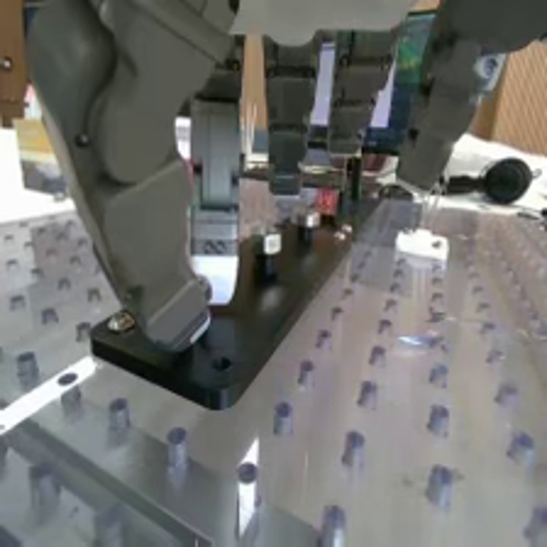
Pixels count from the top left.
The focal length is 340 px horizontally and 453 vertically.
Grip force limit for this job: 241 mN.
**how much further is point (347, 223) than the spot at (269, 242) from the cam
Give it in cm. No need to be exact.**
About 12 centimeters

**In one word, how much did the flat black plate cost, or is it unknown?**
Unknown

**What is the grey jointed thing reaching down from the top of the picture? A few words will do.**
A robotic hand's fingers

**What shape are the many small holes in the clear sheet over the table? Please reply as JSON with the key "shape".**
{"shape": "round"}

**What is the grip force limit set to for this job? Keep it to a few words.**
241 mN

